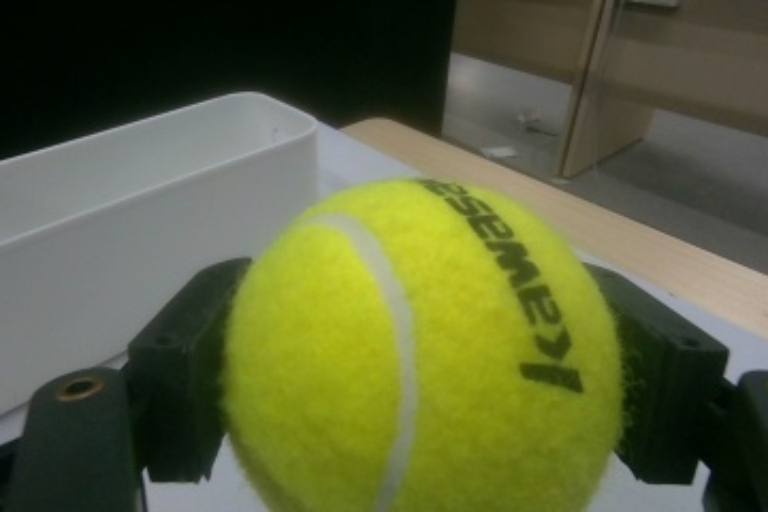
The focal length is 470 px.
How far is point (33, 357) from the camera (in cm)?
23.1
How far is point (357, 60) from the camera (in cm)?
136.6
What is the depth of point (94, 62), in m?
0.964
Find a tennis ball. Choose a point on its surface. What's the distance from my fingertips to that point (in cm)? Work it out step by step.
Where the fingertips would meet: pixel (398, 282), depth ≈ 11.2 cm
Tennis ball: pixel (421, 378), depth ≈ 5.6 cm
Ahead = object depth − fingertip depth = 5.6 − 11.2 = -5.6 cm
Right of the fingertips ≈ -0.2 cm
Down from the fingertips ≈ 0.8 cm
Distance = √(ahead² + right² + down²) = √((-5.6)² + (-0.2)² + 0.8²) = 5.7 cm
